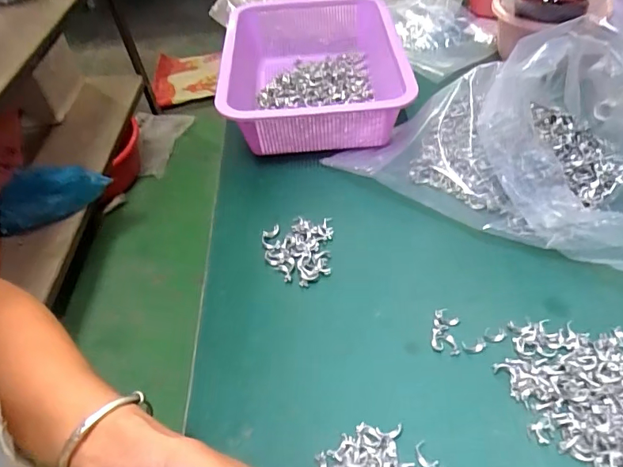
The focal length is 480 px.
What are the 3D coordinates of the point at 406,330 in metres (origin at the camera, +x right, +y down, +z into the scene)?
(0.081, 0.083, 0.404)

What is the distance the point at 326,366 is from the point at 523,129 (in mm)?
297

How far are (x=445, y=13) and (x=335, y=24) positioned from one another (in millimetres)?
171

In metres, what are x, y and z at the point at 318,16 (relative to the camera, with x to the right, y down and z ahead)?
(0.010, -0.317, 0.695)

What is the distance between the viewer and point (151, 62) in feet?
7.375

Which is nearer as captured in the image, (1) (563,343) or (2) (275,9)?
(1) (563,343)

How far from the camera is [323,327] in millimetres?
420

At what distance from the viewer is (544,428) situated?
33.8 cm

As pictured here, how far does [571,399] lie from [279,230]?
0.957 ft

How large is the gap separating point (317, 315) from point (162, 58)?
2080mm

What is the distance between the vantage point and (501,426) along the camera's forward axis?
1.133 feet

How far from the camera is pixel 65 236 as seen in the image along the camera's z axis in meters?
1.249

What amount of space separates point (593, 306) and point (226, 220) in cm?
36.1

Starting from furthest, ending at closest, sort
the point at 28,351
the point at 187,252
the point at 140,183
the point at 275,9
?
the point at 140,183 > the point at 187,252 > the point at 275,9 > the point at 28,351

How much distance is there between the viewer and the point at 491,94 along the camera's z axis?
434 millimetres

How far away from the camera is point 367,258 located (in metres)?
0.451

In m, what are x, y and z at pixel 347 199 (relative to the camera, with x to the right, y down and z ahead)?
(0.039, -0.036, 0.506)

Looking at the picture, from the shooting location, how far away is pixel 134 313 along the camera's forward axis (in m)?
1.424

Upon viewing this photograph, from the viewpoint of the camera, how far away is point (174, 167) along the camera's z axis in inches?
65.97

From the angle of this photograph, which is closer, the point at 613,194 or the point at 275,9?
the point at 613,194

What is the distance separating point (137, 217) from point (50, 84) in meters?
0.490

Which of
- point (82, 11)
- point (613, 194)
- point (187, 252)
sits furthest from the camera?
point (82, 11)

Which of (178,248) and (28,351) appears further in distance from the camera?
(178,248)
